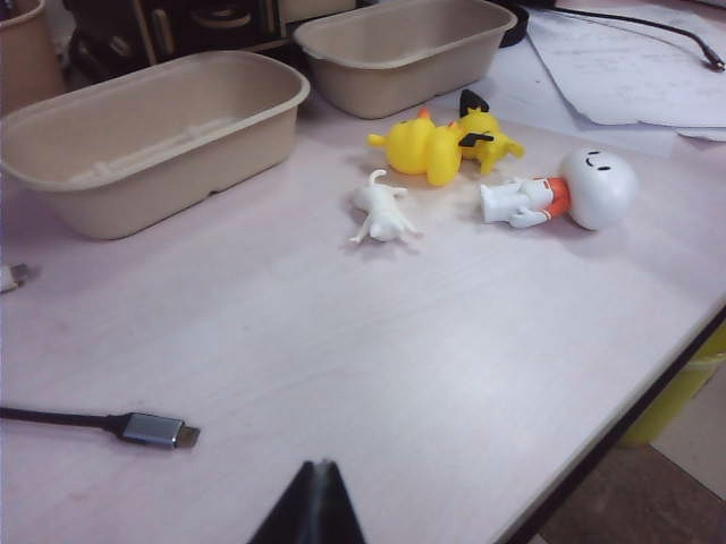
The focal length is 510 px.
From the end effector fingertips to the yellow duck located at (420, 146) it is 266 millimeters.
The off-center distance of the white doll located at (383, 223) from the gripper centerline is 14 millimeters right.
The axial distance from the jaws to the white doll located at (383, 223) is 212 millimeters.
